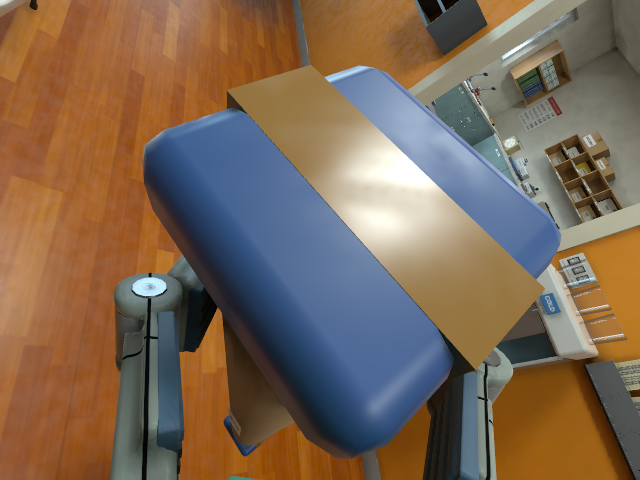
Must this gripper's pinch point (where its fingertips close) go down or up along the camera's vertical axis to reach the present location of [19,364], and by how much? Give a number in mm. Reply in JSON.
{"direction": "down", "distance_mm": 299}

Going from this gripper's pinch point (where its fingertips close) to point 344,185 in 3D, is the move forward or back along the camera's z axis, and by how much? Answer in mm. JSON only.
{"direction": "back", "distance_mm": 57}

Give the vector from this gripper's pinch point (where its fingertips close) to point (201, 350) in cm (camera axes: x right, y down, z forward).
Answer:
(-42.8, 38.5, 114.9)

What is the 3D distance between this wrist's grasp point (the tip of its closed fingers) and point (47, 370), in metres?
1.123

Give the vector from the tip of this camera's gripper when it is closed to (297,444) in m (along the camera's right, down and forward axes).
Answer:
(-0.090, 0.815, 1.303)

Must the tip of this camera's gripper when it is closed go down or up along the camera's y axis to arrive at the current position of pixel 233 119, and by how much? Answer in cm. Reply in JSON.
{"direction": "up", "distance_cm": 4.0}

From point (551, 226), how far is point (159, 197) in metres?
0.081

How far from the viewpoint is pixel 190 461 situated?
1101 millimetres

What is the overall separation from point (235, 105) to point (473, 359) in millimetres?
67

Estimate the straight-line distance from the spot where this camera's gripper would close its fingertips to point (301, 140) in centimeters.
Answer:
6.4

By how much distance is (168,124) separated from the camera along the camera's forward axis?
158.1cm

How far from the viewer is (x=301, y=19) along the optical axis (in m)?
3.175

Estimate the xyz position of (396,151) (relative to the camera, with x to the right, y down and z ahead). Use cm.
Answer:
(1.7, -1.9, 7.7)

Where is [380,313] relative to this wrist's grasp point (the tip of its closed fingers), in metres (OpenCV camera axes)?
(0.011, -0.004, -0.070)

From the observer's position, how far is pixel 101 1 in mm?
1568

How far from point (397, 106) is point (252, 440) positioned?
1.353 feet

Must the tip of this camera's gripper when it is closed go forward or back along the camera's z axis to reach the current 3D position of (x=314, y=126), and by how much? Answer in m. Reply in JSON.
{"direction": "back", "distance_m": 0.050}

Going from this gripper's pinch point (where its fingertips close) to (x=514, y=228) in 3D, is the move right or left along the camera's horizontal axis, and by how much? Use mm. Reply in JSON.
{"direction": "right", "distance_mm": 41}

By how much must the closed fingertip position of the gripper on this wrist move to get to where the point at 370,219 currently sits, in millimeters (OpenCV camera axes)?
(10, -19, -60)

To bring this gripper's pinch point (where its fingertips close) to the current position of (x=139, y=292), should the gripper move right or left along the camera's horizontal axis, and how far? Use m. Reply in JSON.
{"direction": "left", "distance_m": 0.041}
